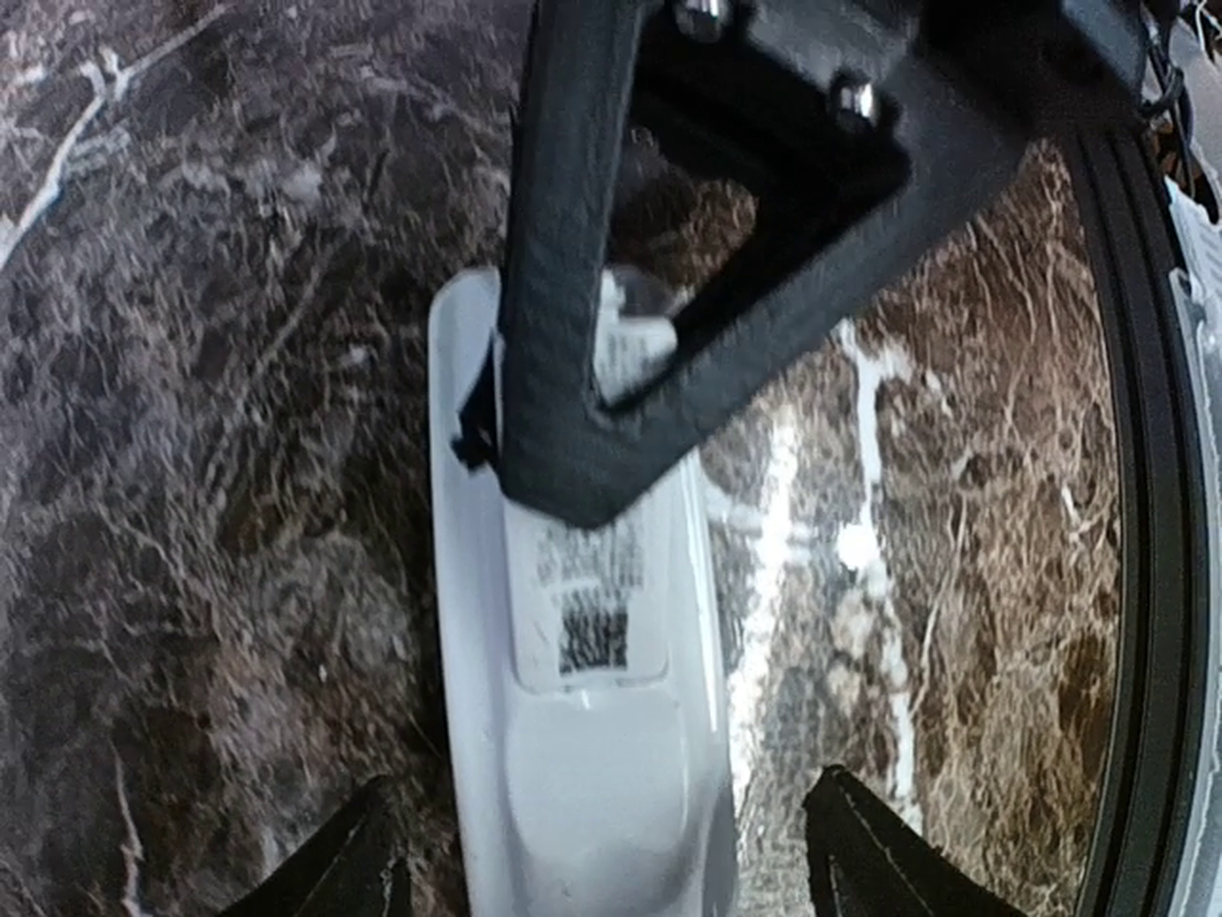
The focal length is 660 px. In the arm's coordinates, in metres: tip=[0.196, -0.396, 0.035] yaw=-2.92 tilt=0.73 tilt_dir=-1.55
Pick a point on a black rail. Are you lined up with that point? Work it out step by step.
Black rail: at (1146, 575)
Where the gripper would land, going straight down: (606, 804)
Offset right in the picture ≈ 0.173 m
Offset up in the picture ≈ 0.033 m
Picture right, in the arm's axes = (cos(yaw), sin(yaw)) = (cos(-2.92), sin(-2.92)) = (-0.976, -0.220)
Picture up, in the arm's axes = (-sin(yaw), cos(yaw)) = (0.220, -0.976)
Move = offset right · picture right + offset up · picture up = 0.173 · (-0.976, -0.220) + 0.033 · (0.220, -0.976) = (-0.162, -0.070) m
Goal = tip + move = (0.196, -0.396) + (-0.162, -0.070) = (0.034, -0.466) m
Distance to move = √((-0.162)² + (-0.070)²) = 0.176 m
Lined up (within 0.02 m)? 0.176 ≥ 0.02, so no
